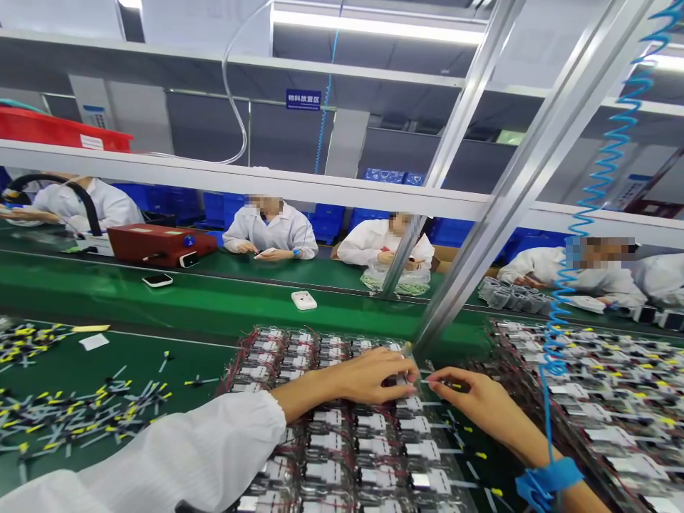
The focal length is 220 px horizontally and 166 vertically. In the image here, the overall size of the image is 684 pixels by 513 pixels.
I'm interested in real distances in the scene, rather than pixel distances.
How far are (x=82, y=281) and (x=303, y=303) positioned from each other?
1.090 metres

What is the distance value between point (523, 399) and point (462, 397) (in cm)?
15.8

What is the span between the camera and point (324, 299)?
2.505ft

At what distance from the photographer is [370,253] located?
102.9 cm

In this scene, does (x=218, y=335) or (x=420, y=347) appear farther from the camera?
(x=218, y=335)

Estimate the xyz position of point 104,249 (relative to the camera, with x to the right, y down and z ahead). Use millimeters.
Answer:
(-969, -40, 859)

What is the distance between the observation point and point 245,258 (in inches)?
42.74

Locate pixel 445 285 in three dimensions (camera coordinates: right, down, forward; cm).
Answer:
(18.7, 7.0, 41.8)

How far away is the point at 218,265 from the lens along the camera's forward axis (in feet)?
3.180

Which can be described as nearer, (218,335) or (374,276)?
(218,335)

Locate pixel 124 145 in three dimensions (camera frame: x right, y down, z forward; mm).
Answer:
(-537, -361, 530)

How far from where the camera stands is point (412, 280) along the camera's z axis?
959mm

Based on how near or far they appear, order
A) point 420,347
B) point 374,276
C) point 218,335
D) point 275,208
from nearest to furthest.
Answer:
point 420,347 → point 218,335 → point 374,276 → point 275,208

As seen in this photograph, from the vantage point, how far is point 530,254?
1380 mm

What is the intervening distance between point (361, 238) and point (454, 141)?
0.643 m

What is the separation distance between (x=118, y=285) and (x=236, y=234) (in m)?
0.599

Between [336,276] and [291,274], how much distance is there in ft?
0.707

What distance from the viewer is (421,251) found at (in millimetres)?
1187

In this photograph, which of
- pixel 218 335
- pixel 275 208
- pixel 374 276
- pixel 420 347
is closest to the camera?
pixel 420 347

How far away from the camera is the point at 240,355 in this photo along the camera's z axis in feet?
1.188

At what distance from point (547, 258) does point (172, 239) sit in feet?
6.103

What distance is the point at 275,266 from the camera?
1.091 metres
